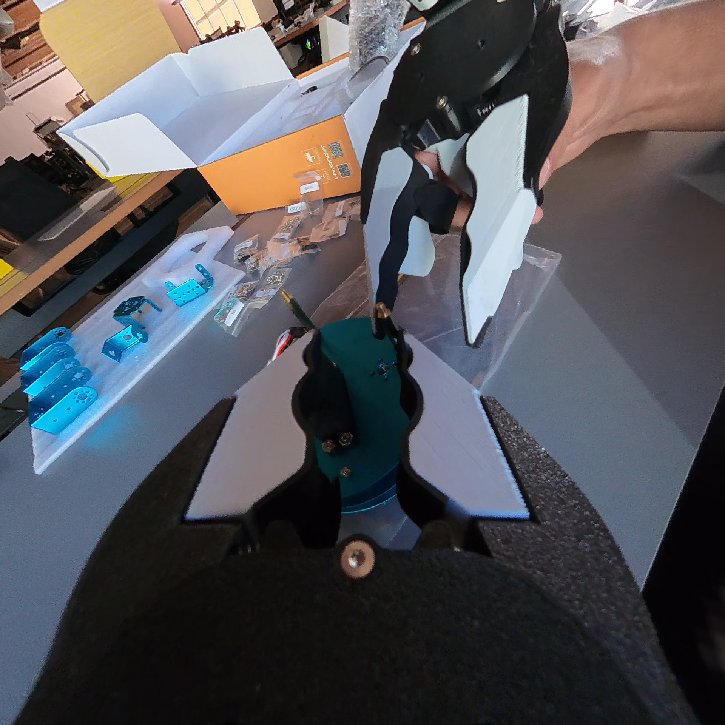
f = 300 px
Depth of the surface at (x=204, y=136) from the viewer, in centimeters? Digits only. 56.4
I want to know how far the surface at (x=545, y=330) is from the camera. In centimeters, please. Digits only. 20.1
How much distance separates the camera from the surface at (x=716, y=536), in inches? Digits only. 4.8
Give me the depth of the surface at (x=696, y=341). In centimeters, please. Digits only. 16.5
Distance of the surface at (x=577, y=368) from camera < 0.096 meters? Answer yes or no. No
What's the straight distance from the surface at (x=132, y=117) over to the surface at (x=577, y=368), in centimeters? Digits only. 64.9
